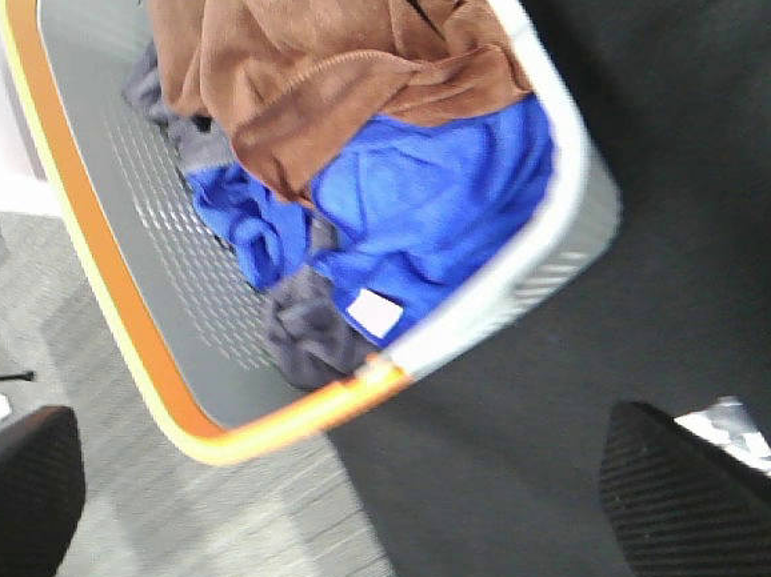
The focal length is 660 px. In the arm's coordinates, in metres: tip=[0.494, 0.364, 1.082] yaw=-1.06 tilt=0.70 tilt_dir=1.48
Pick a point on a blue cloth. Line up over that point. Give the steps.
Blue cloth: pixel (439, 203)
Going straight down, the gripper lands at: (649, 341)
Gap right in the image ~ -0.105 m
Gap up in the image ~ 0.082 m
Image right, in the arm's axes = (cos(yaw), sin(yaw)) = (cos(-1.06), sin(-1.06)) = (0.489, -0.872)
Image up, in the arm's axes = (-sin(yaw), cos(yaw)) = (0.872, 0.489)
Move = gap right * image right + gap up * image up = -0.105 * (0.489, -0.872) + 0.082 * (0.872, 0.489) = (0.020, 0.132) m
New position = tip + move = (0.494, 0.364) + (0.020, 0.132) = (0.514, 0.496) m
Distance to move = sqrt(0.020**2 + 0.132**2) = 0.134 m
Lined up before the move (within 0.02 m)? 0.134 >= 0.02, so no
